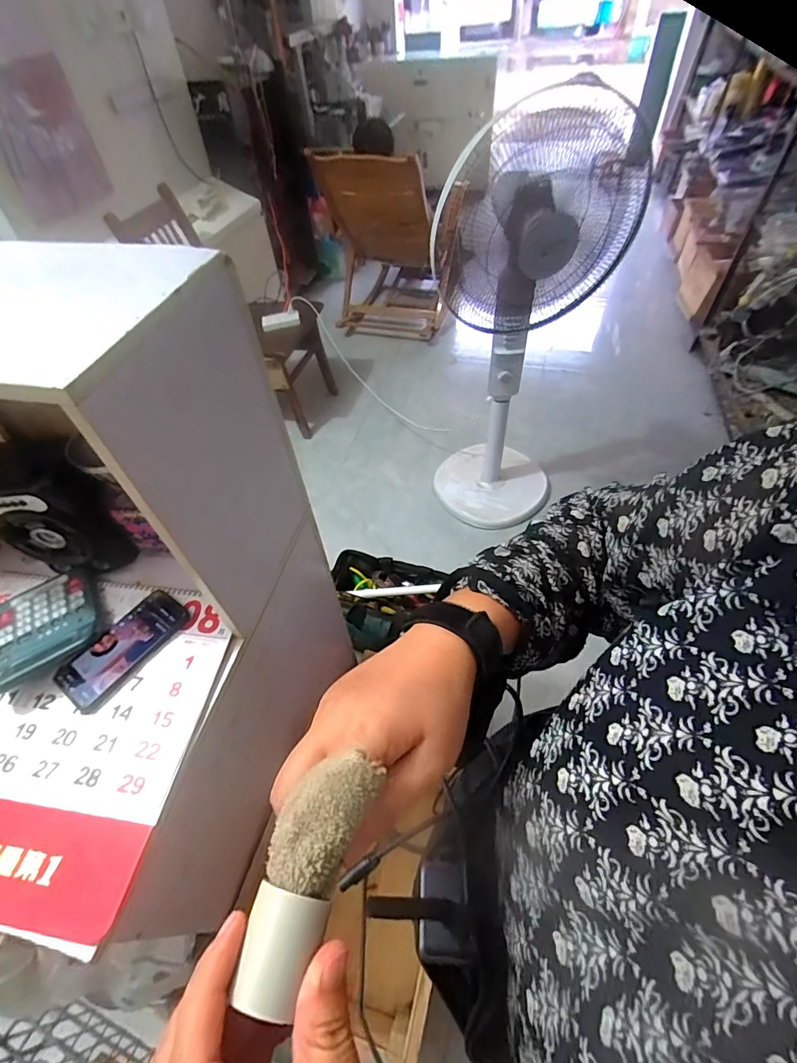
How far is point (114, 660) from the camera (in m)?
0.617
